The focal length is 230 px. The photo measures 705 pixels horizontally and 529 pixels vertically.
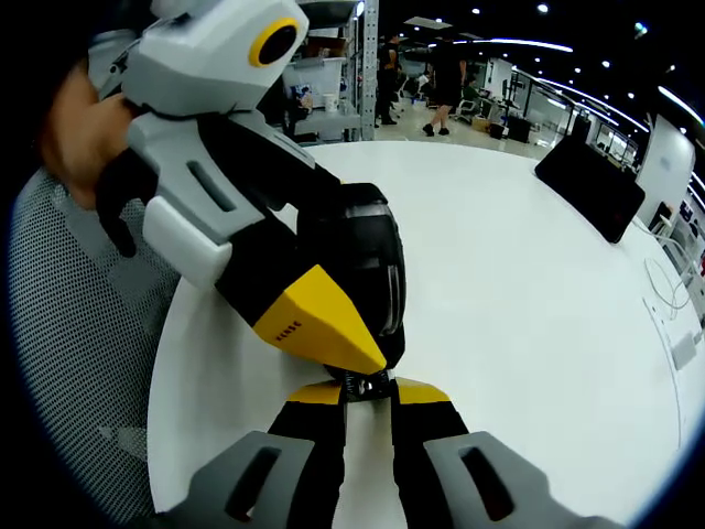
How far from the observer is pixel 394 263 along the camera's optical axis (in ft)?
0.288

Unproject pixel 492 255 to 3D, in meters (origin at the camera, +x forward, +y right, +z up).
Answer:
(0.194, 0.123, 0.015)

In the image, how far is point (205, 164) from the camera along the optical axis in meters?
0.066

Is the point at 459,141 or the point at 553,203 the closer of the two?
the point at 553,203

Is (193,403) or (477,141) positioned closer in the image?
(193,403)

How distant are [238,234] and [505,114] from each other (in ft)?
17.603

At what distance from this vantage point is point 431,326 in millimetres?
148

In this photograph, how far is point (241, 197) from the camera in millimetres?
76

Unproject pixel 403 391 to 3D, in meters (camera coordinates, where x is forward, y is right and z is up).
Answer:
(0.089, 0.018, -0.051)

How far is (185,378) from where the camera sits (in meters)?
0.116

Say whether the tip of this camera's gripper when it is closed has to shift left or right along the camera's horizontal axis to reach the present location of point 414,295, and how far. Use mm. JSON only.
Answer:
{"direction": "right", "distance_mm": 35}

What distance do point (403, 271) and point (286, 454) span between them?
77mm

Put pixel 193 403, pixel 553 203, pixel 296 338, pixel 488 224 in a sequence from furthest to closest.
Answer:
1. pixel 553 203
2. pixel 488 224
3. pixel 193 403
4. pixel 296 338

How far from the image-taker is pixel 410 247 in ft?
0.655

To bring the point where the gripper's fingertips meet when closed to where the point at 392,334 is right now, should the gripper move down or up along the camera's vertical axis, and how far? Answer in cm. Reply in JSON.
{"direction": "up", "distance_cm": 3.2}

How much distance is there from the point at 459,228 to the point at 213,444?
27.2cm

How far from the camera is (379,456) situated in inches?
3.71

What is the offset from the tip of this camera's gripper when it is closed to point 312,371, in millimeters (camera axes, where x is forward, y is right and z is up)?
(3, -33, 1)

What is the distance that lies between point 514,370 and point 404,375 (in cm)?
7.8

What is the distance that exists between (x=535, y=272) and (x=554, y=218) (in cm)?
15.4

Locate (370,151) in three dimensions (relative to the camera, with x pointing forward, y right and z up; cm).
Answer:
(36.3, 1.6, 20.3)

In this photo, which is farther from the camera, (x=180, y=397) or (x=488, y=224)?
(x=488, y=224)

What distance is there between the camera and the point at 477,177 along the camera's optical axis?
0.308 metres

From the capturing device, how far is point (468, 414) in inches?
4.20

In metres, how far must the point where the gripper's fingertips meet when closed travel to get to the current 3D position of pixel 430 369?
0.038

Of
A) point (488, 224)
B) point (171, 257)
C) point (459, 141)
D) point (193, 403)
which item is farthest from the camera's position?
point (459, 141)

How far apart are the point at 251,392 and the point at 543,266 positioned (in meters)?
0.272
